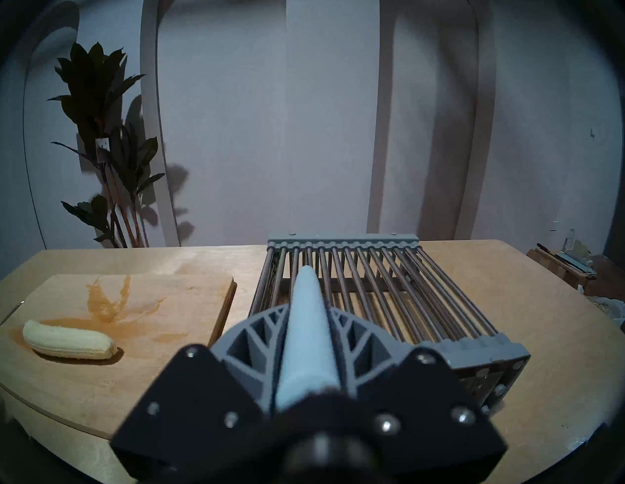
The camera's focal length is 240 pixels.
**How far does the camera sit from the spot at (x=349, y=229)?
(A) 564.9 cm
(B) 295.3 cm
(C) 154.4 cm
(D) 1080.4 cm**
(C)

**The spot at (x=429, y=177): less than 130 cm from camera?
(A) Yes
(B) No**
(B)

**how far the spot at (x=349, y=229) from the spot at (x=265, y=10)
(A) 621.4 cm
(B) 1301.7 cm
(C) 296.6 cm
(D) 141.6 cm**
(D)

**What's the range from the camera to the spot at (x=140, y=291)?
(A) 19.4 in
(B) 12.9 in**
(B)

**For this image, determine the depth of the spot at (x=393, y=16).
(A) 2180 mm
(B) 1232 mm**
(B)

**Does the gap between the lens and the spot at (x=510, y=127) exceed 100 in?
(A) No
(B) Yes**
(A)

